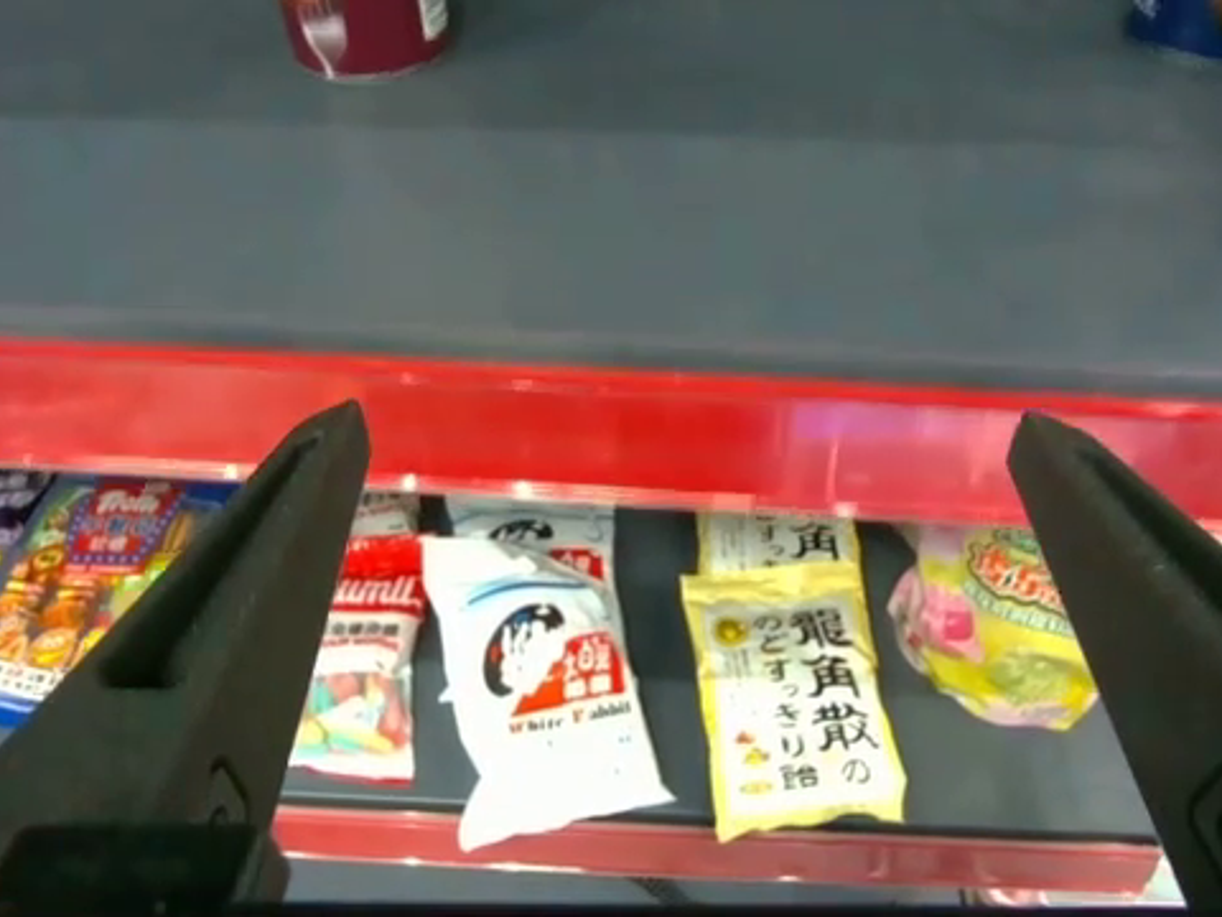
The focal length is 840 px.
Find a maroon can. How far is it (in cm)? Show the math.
Location: (365, 39)
Edge pixels: (291, 40), (444, 40)
Size in the image = 444 - 291 = 153 px
Real size ≈ 5.3 cm
Depth = focal length × real size / size in the image = 840 × 5.3 / 153 = 29.1 cm
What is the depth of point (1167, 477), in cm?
20.0
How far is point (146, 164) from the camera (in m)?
0.264
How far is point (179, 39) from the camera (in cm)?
32.1
